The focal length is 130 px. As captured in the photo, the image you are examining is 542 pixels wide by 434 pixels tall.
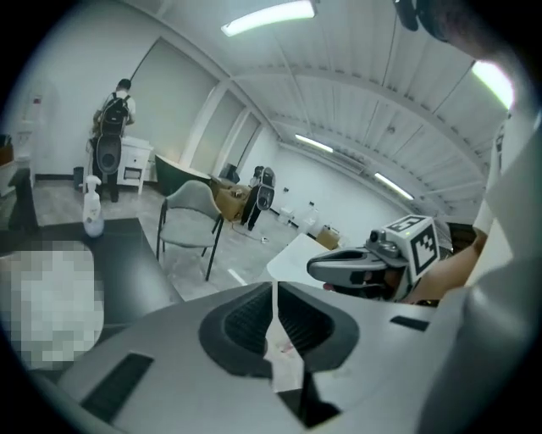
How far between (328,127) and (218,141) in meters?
2.77

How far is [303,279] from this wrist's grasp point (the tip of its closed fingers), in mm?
959

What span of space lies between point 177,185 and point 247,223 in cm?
159.0

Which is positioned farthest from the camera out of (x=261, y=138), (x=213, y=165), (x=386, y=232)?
(x=261, y=138)

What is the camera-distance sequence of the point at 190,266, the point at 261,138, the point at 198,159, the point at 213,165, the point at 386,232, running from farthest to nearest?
1. the point at 261,138
2. the point at 213,165
3. the point at 198,159
4. the point at 190,266
5. the point at 386,232

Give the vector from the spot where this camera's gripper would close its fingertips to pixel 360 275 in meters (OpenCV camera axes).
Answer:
(0.098, 0.017, 0.020)

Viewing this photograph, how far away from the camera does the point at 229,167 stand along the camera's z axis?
3.67 m

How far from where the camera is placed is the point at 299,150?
4.19 meters

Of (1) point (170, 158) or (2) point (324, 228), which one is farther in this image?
(2) point (324, 228)

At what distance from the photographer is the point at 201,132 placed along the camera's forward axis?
228.4cm

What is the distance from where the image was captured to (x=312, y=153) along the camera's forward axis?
4013mm

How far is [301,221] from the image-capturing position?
4.61m

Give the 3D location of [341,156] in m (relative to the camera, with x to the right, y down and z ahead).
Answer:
(2.027, -1.842, 3.311)

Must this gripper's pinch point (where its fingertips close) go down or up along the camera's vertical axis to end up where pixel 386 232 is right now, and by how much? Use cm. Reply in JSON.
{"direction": "up", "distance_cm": 3.3}

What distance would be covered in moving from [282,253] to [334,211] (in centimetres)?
363.0

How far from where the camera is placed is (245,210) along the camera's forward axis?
2549mm

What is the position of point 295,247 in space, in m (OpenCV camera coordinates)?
(0.265, 0.345, 1.455)

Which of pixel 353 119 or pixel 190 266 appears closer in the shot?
pixel 190 266

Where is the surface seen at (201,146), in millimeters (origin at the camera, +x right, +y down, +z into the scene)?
(-1710, -1715, 2560)

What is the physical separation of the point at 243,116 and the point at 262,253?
11.254 ft

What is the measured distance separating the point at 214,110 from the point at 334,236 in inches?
181.51

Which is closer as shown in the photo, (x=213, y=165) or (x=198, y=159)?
(x=198, y=159)

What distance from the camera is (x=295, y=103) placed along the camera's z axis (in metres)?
2.27

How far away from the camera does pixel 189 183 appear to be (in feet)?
3.41

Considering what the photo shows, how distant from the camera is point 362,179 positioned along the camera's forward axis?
11.264ft

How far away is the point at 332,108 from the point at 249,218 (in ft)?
9.15

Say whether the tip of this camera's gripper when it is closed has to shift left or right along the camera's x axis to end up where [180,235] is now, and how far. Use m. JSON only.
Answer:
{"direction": "left", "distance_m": 0.723}
